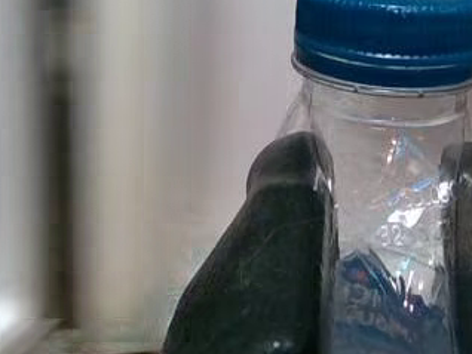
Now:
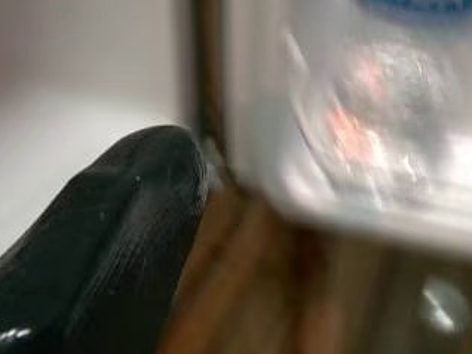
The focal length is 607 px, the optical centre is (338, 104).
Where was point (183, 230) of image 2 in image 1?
on the gripper
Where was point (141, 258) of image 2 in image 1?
on the gripper
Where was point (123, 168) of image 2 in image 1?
on the gripper
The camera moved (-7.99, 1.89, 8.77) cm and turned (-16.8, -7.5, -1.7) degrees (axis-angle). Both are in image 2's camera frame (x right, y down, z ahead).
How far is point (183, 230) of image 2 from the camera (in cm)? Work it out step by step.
In image 1: it moves with the camera, so can't triangulate
Depth ≈ 8.6 cm
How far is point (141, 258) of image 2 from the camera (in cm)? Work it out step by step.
In image 1: it moves with the camera, so can't triangulate
Depth ≈ 7.1 cm
